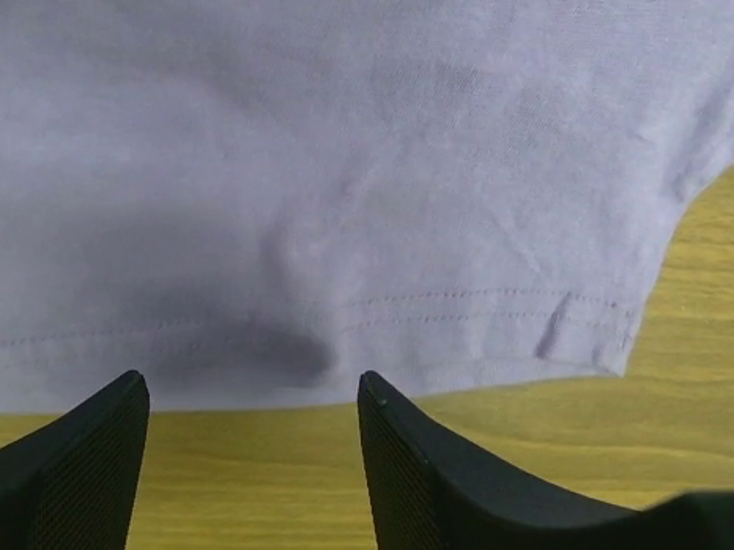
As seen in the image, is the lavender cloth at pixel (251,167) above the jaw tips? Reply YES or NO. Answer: YES
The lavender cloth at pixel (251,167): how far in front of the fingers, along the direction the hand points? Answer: about 1.4 in
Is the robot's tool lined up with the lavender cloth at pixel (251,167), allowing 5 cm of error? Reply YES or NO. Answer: YES
